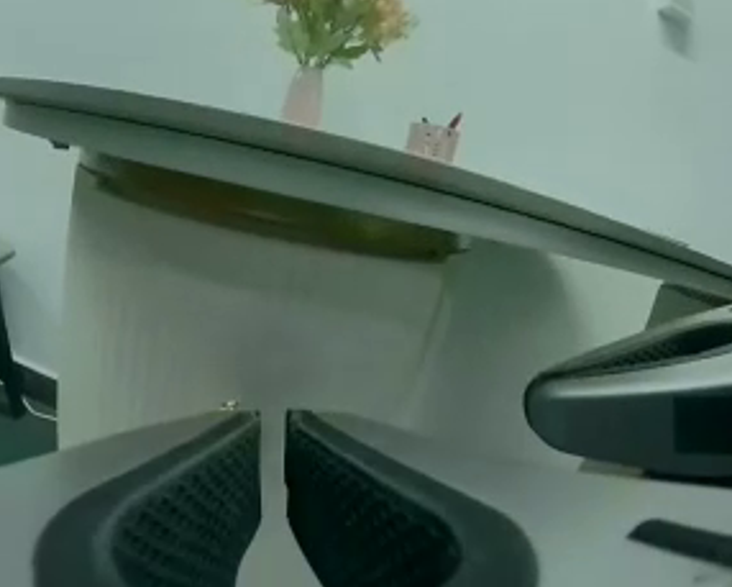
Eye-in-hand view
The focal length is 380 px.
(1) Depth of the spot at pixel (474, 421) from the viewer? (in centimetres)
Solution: About 91 centimetres
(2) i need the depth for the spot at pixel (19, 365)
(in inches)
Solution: About 32 inches
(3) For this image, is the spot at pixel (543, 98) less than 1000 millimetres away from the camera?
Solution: Yes
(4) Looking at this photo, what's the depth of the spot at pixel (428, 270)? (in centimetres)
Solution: About 28 centimetres
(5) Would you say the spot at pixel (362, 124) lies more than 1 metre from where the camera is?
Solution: No
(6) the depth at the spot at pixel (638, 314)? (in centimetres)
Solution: About 88 centimetres
